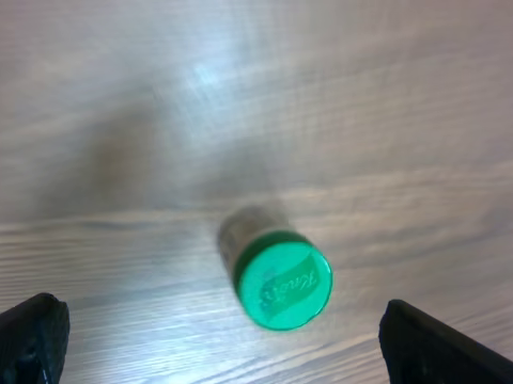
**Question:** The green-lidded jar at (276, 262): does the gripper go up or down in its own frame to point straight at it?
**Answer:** The gripper should go down.

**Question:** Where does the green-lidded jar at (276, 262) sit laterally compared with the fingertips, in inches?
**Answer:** My estimate is 1.4in right.

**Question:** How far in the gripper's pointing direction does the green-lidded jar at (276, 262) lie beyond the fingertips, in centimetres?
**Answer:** 10.7cm in the pointing direction.

